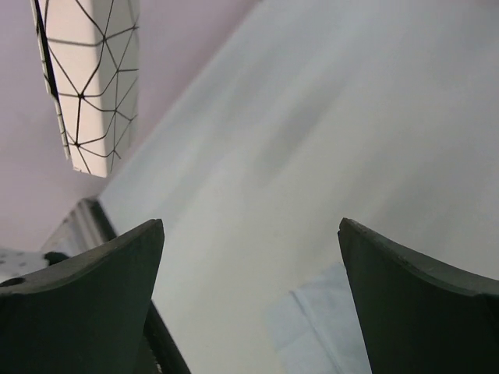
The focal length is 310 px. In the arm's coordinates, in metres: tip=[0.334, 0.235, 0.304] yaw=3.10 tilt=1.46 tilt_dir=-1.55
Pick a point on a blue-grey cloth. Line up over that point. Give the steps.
Blue-grey cloth: pixel (313, 325)
Where the gripper would land: (365, 304)
Error right in the image: about -0.068 m
Error up in the image: about -0.019 m
Image right, in the arm's axes = (cos(yaw), sin(yaw)) = (cos(3.10), sin(3.10)) = (-0.999, 0.042)
Image up, in the arm's axes = (-sin(yaw), cos(yaw)) = (-0.042, -0.999)
Move = error right * image right + error up * image up = -0.068 * (-0.999, 0.042) + (-0.019) * (-0.042, -0.999) = (0.069, 0.016) m
Goal = tip + move = (0.334, 0.235) + (0.069, 0.016) = (0.403, 0.251) m
Distance to move = sqrt(0.069^2 + 0.016^2) = 0.071 m
Lined up before the move (within 0.02 m)? 0.071 >= 0.02, so no
